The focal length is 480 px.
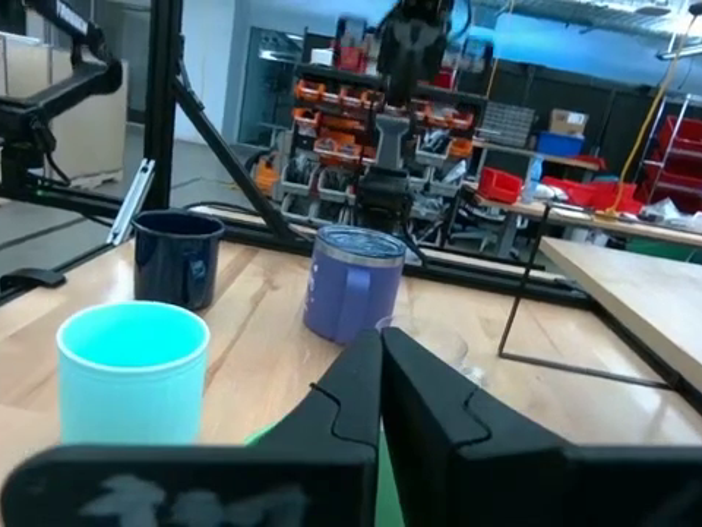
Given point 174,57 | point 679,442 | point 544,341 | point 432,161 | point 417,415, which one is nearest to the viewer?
point 417,415

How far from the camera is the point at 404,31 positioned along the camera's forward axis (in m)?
0.541

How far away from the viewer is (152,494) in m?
0.034

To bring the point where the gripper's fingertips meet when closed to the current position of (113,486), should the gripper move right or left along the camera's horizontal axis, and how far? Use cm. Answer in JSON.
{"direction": "left", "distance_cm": 2.4}

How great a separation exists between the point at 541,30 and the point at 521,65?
427mm

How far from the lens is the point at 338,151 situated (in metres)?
2.269

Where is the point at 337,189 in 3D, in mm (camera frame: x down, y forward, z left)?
(-363, 2336, 72)

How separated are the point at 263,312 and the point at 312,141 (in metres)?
1.882

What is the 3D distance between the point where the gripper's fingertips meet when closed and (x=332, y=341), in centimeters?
40.1

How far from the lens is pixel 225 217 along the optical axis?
807mm

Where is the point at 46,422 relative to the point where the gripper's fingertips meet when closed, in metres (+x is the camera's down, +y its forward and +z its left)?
(0.091, 0.206, 0.217)

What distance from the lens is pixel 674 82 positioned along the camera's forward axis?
4550mm

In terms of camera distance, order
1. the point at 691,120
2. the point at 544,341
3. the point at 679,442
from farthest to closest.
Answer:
the point at 691,120 → the point at 544,341 → the point at 679,442

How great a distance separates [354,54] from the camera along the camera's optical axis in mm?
576

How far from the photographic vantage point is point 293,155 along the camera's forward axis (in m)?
2.321

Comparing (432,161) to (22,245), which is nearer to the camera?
(432,161)

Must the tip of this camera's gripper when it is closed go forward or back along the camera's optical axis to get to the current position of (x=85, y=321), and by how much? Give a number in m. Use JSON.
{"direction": "forward", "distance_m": 0.178}

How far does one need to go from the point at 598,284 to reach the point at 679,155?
4948 mm

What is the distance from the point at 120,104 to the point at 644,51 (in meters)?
4.804

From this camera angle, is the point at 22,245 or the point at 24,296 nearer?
the point at 24,296

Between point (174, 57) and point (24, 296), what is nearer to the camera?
point (24, 296)

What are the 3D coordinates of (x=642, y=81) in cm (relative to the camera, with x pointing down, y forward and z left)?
(-171.5, 454.3, -274.4)

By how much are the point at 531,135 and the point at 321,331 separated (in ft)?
14.203

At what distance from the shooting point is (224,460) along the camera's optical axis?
34 mm

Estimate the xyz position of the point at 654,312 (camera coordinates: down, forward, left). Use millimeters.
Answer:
(33, 320, -201)

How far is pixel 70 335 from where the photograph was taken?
272 mm

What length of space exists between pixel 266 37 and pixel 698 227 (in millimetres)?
3988
